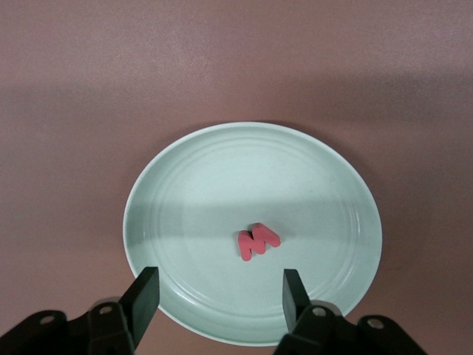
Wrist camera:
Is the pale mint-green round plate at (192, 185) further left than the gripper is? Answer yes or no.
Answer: yes
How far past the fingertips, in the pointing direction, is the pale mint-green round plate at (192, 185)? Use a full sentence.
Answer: For the fingertips to be even with the pale mint-green round plate at (192, 185), the arm must advance 0.074 meters.
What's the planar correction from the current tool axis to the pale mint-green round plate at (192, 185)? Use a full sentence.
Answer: The sideways and vertical offset from the gripper's axis to the pale mint-green round plate at (192, 185) is 0.027 meters left and 0.052 meters up.
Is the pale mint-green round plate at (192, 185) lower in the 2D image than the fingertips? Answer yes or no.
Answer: No.
